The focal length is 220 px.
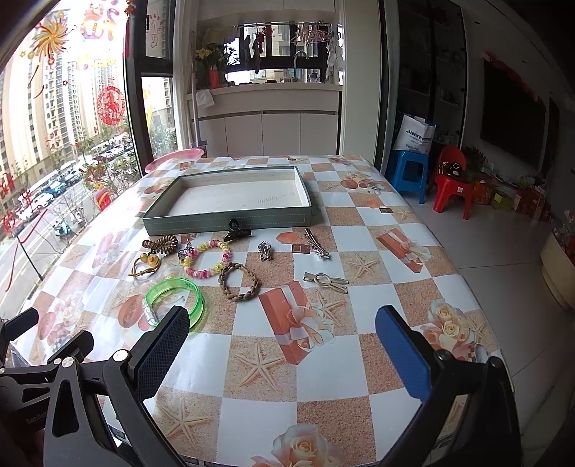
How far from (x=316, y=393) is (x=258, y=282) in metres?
0.148

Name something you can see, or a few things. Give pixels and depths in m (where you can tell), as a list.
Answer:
- green bangle (175, 302)
- braided brown bracelet (238, 278)
- yellow flower band (145, 266)
- empty grey tray (239, 193): 0.457 m
- coiled brown hair tie (159, 244)

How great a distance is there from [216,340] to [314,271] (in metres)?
0.146

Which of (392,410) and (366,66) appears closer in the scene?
(392,410)

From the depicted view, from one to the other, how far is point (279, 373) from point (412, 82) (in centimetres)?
227.9

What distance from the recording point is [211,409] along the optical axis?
144 millimetres

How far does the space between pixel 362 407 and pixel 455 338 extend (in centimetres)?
13.7

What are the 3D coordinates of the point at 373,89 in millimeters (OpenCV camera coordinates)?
(633, -1075, 1151)

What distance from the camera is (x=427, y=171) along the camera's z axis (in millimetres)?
1568

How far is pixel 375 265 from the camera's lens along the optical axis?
282 millimetres

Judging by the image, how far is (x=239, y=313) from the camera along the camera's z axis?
0.228 meters

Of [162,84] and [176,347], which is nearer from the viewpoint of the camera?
[176,347]

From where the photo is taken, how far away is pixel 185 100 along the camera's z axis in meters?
1.330

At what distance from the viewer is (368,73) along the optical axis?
42.39 inches

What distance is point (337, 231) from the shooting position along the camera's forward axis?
348 millimetres

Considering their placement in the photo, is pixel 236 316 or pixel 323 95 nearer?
pixel 236 316

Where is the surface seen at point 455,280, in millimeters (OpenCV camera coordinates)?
(247, 49, 239)

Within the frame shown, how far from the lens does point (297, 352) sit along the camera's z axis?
19.2 cm
